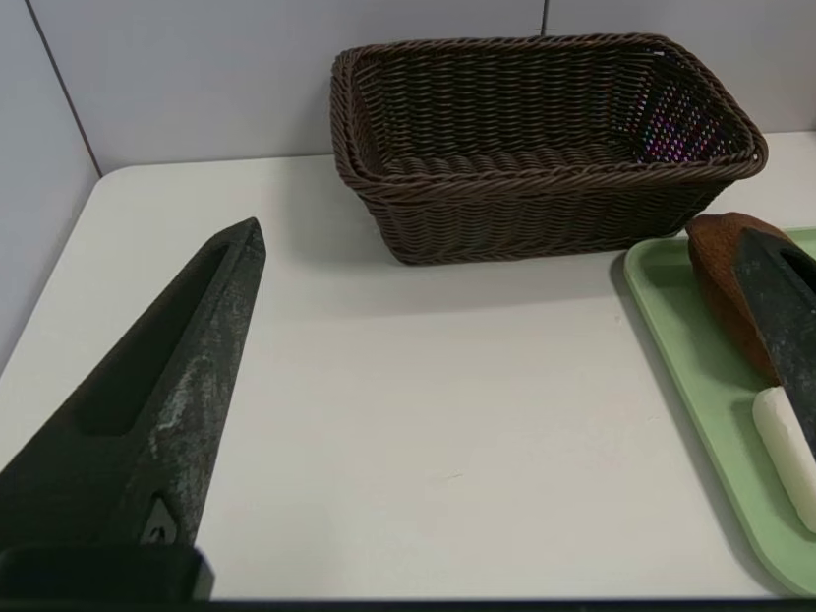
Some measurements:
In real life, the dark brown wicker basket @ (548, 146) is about 0.29 meters long.
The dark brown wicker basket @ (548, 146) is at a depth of 0.59 meters.
